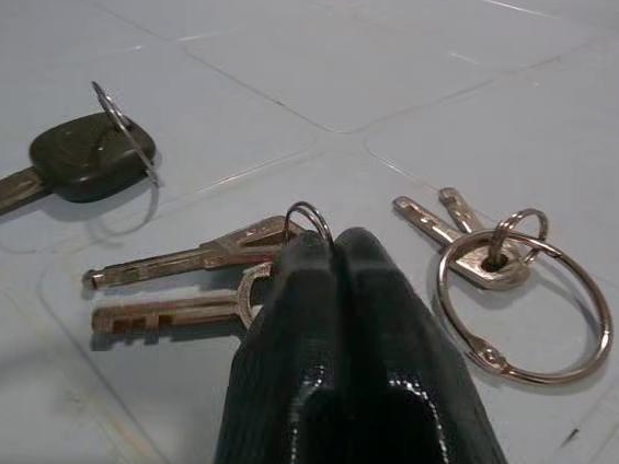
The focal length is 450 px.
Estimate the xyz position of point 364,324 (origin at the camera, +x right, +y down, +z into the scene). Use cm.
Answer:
(0.8, 1.4, 6.8)

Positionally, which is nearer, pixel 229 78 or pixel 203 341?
pixel 203 341

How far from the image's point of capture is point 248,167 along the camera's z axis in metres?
0.151

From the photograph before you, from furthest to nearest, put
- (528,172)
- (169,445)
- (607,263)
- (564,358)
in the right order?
(528,172) → (607,263) → (564,358) → (169,445)

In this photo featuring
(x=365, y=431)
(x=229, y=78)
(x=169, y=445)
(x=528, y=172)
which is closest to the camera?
(x=365, y=431)

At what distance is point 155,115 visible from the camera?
0.563 ft

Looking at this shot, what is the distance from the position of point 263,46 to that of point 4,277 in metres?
0.168

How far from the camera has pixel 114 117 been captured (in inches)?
5.53

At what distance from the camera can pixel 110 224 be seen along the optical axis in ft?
0.417

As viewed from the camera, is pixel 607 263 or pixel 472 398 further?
pixel 607 263

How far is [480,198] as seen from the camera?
14.7cm

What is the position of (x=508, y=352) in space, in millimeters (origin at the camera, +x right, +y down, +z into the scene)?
(48, 29, 108)

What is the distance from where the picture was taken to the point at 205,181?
0.144 meters

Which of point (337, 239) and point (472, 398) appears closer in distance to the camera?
point (472, 398)

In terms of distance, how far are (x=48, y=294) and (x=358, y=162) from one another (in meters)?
0.104

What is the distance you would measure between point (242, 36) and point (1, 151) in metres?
0.136

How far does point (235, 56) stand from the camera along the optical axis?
0.217 meters

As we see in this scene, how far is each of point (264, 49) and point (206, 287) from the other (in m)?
0.155

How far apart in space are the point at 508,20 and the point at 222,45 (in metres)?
0.189

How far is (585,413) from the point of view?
98 mm

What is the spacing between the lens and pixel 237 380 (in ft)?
0.247

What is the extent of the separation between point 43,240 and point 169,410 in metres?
0.065

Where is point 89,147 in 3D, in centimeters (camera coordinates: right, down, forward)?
(-6.8, -2.6, 13.5)
